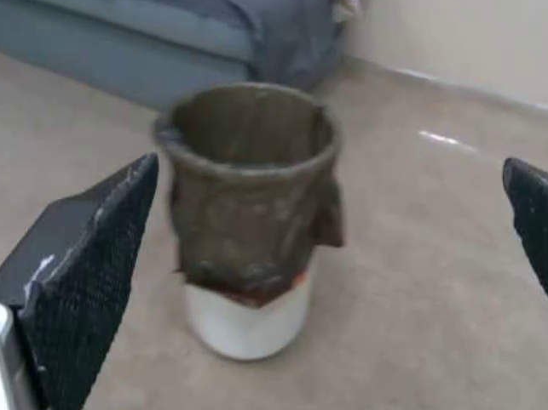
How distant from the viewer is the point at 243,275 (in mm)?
514

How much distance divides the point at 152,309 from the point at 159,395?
0.129m

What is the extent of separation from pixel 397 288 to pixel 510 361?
0.605ft

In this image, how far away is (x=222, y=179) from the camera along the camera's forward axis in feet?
1.528

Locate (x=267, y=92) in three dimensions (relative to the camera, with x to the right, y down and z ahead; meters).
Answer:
(-0.011, -0.133, 0.646)

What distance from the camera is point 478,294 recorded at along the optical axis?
726mm

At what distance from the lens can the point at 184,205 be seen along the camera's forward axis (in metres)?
0.508

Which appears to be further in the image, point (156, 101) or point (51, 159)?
point (156, 101)

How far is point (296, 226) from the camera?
1.674 feet

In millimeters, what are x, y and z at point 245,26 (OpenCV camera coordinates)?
(-64, -304, 930)

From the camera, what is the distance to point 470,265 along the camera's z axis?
0.779 metres

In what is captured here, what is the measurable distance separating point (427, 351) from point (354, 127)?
0.644 metres

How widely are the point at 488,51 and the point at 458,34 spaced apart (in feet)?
0.354

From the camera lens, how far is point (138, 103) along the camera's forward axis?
3.881 feet

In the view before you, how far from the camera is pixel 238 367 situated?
0.588 m

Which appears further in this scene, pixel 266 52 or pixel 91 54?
pixel 91 54

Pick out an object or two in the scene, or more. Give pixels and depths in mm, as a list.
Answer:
- trash can (249, 216): 484 mm

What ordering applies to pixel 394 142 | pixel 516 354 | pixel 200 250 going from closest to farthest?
pixel 200 250 → pixel 516 354 → pixel 394 142
